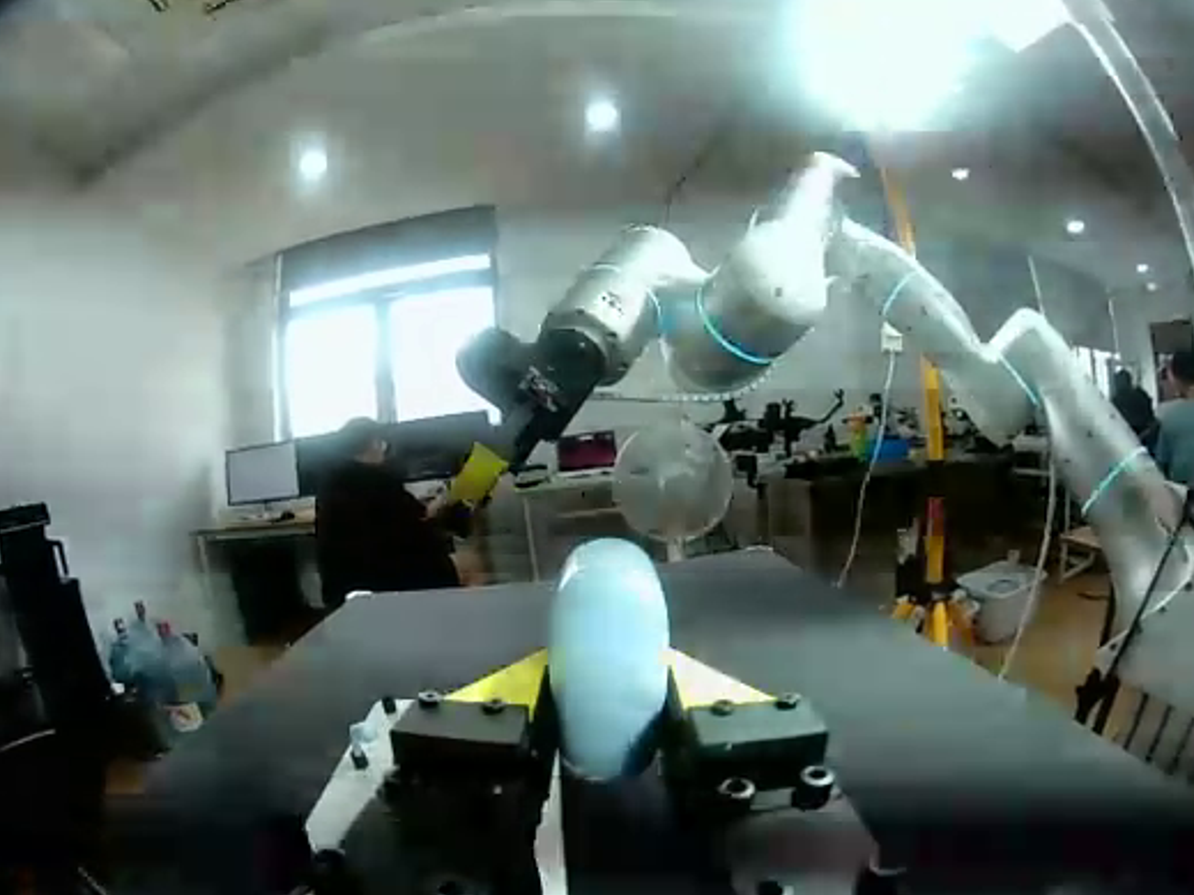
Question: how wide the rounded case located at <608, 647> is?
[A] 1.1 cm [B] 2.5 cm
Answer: [B] 2.5 cm

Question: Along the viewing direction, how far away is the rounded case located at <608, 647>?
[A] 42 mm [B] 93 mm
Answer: [B] 93 mm

